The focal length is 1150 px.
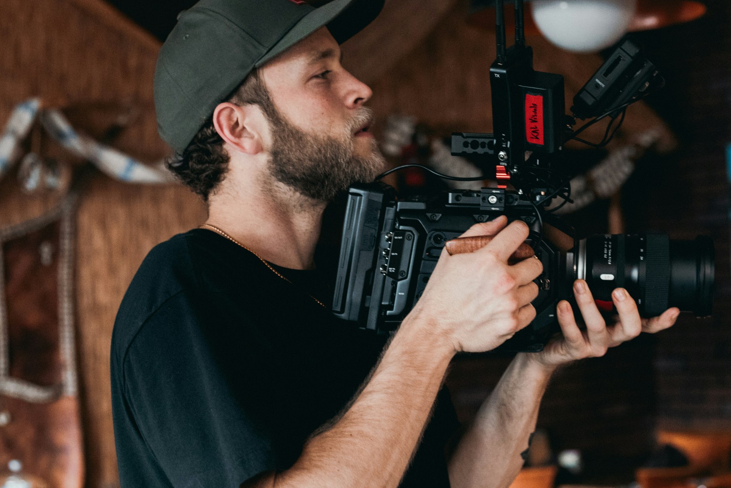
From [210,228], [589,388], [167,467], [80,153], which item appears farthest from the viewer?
[589,388]

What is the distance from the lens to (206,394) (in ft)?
3.37

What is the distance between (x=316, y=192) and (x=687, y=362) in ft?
13.9

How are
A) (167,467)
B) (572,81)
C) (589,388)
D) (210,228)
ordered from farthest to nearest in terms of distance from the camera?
1. (589,388)
2. (572,81)
3. (210,228)
4. (167,467)

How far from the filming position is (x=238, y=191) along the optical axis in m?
1.25

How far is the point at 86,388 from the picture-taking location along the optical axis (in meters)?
3.66

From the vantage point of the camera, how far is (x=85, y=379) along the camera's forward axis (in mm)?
3657

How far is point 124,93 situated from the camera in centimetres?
358

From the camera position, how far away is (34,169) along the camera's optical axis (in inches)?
139

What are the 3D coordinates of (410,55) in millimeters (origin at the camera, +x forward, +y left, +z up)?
(4109, -161, 675)

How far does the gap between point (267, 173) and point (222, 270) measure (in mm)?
143

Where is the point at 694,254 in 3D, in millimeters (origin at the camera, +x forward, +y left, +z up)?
(1250, -364, -12)

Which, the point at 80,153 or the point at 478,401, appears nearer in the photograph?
the point at 80,153

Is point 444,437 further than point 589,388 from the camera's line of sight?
No

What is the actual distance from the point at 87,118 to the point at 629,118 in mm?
2264

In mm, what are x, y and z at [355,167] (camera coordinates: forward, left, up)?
(1238, 10, 83)

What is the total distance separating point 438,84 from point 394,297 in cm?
306

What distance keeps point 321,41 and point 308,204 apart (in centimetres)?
18

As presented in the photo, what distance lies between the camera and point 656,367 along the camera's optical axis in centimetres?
532

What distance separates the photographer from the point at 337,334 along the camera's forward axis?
1.22 meters

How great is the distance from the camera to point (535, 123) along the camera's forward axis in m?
1.20

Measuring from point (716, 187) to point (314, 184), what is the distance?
408 centimetres
